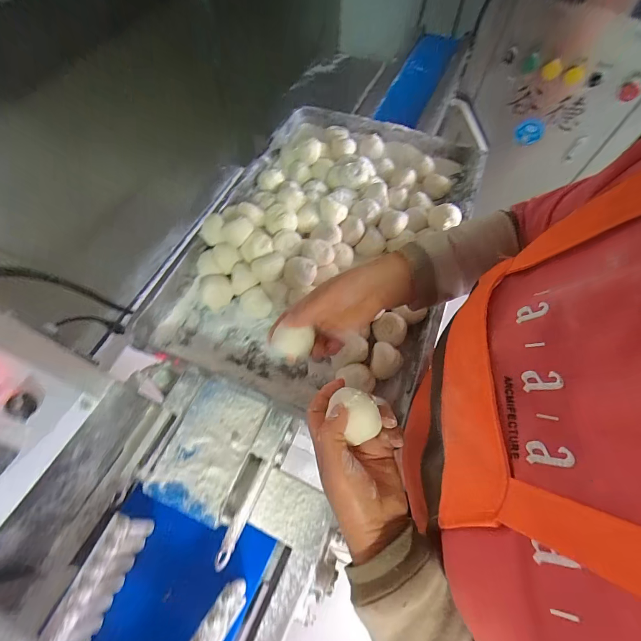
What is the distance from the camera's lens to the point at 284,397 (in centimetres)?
45.4

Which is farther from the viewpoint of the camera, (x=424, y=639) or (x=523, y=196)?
(x=523, y=196)

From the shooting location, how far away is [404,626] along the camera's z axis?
21.7 centimetres

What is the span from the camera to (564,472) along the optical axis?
0.18 m

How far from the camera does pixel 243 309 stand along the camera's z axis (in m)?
0.51

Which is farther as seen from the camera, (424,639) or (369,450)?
(369,450)

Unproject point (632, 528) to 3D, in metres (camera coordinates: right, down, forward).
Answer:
(0.134, 0.089, 0.144)

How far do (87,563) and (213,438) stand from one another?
0.17 meters

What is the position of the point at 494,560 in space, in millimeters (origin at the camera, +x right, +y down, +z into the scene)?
(95, 132, 183)

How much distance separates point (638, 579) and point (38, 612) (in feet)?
1.88

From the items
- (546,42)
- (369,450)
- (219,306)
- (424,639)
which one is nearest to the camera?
(424,639)

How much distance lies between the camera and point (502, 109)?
109.8cm

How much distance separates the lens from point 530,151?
3.576 feet

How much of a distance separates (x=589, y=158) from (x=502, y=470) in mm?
1251

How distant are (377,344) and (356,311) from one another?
0.11 meters

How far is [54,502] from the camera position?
39.0 centimetres

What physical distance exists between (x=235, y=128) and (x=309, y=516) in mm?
1208

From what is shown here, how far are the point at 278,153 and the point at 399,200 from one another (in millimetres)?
259

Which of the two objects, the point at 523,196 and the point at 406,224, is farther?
the point at 523,196

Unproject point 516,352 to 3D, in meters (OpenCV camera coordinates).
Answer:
(0.131, 0.021, 0.224)

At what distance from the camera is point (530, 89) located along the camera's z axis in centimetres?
96.6

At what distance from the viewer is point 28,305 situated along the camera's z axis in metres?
0.47

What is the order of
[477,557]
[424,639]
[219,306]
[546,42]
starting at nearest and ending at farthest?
[477,557] < [424,639] < [219,306] < [546,42]
